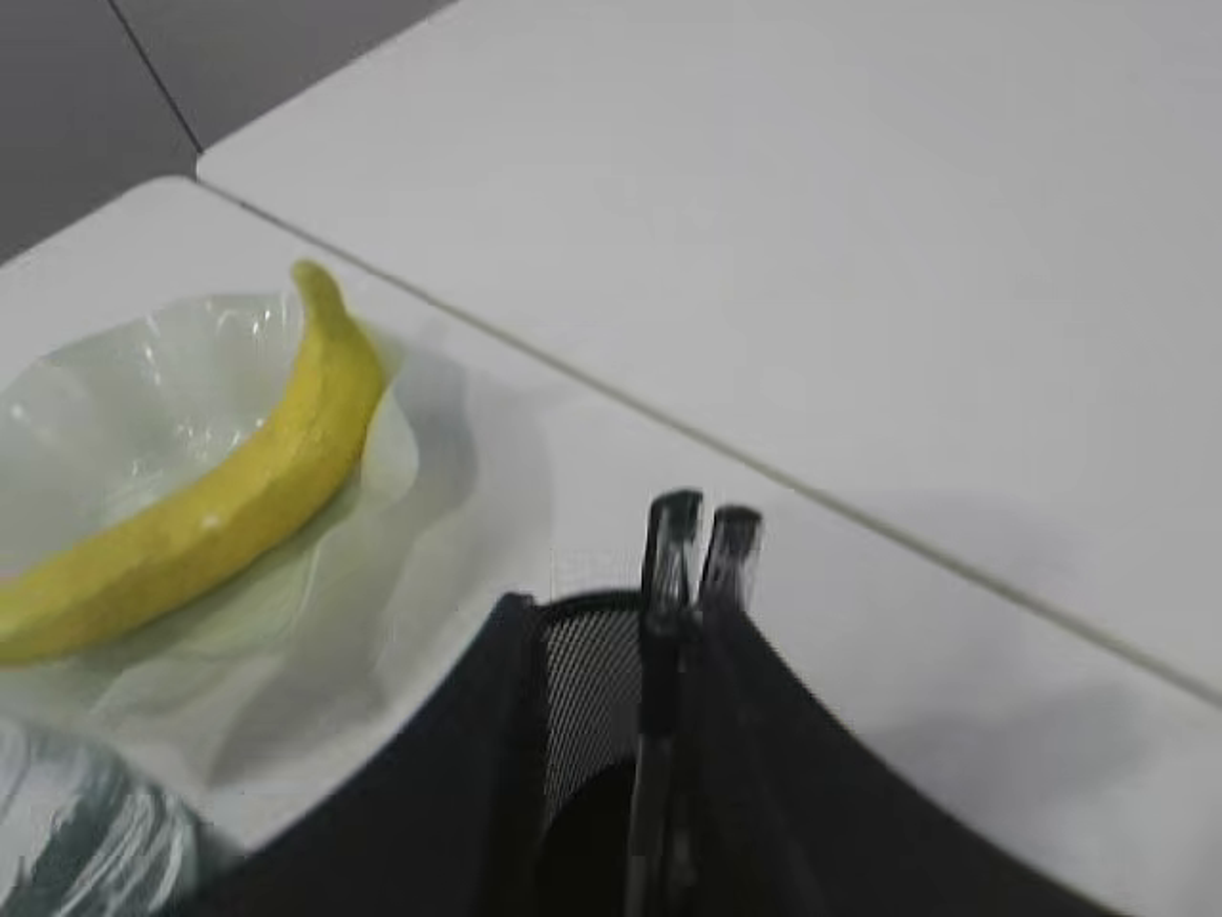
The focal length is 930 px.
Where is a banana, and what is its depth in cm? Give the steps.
Pixel: (128, 574)
Endpoints: (60, 654), (359, 329)
Size in pixels = √((359 - 60)² + (654 - 329)²) = 442 px
Real size ≈ 16.4 cm
Distance from the camera = focal length × real size / size in pixels = 930 × 16.4 / 442 = 34.5 cm
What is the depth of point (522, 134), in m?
0.619
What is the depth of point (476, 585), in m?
0.369
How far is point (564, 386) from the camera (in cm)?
44.0
